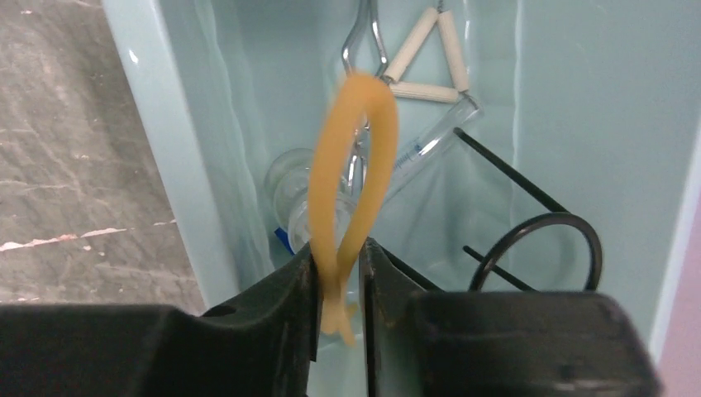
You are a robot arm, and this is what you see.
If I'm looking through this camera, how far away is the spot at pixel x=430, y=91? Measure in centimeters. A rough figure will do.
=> I'd estimate 25 cm.
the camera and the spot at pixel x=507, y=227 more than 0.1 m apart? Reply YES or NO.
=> YES.
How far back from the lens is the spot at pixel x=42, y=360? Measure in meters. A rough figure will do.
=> Depth: 0.03 m.
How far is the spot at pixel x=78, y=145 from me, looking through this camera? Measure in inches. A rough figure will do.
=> 8 in.
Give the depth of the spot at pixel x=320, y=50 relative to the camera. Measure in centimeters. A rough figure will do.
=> Approximately 23 cm.
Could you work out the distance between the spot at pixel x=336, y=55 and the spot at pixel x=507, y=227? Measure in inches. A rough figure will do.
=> My estimate is 7 in.
